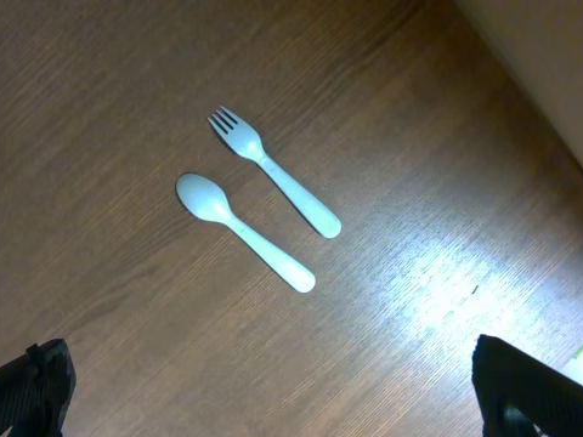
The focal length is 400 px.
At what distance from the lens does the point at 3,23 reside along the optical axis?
12.23 inches

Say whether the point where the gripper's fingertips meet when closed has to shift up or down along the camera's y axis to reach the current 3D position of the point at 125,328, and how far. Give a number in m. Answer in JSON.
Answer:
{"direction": "down", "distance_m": 0.068}

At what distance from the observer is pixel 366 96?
1.234ft

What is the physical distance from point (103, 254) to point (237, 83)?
0.645ft

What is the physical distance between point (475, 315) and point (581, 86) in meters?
0.230

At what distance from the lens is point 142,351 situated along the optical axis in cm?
36.0

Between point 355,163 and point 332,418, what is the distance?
257 millimetres

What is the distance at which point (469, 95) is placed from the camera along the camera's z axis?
0.396 m

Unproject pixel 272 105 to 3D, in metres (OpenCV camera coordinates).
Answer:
(-0.018, -0.104, 0.360)

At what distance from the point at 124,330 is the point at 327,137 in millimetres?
261

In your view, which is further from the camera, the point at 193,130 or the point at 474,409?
the point at 474,409

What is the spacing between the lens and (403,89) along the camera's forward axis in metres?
0.382

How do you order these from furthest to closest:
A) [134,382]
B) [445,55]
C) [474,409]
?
[474,409]
[445,55]
[134,382]

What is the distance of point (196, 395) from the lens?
0.374 meters

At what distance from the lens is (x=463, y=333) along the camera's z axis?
1.382 ft

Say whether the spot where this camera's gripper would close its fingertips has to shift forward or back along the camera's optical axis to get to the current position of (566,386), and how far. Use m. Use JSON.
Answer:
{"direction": "back", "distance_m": 0.022}

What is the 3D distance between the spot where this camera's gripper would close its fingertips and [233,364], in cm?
30.7

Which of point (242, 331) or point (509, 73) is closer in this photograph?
point (242, 331)

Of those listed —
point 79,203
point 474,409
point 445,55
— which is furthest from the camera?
point 474,409

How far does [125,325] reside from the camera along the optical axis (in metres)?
0.355

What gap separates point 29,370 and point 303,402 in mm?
361

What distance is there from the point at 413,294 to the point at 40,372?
14.70 inches

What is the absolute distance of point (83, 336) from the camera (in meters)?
0.349

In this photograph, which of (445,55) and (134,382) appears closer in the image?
(134,382)

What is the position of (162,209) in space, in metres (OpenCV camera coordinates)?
(-0.118, -0.008, 0.350)

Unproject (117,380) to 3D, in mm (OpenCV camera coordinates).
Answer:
(-164, 153, 358)

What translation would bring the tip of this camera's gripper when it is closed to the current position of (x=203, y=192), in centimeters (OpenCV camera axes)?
(-7.2, -5.8, 25.3)
